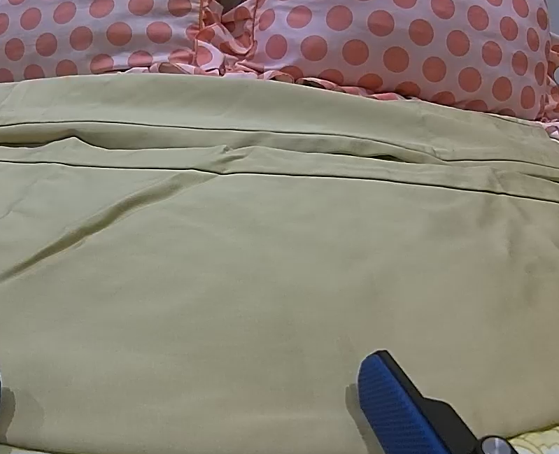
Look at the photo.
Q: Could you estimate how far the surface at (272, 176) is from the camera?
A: 23.4 cm.
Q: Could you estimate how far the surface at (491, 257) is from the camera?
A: 17.7 cm.
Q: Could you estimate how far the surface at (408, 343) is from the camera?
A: 13.2 cm.
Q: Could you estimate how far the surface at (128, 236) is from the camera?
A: 16.9 cm.
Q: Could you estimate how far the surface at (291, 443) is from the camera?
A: 9.8 cm.
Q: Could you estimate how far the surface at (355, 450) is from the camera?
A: 9.7 cm.
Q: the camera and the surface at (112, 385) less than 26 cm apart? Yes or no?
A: Yes.
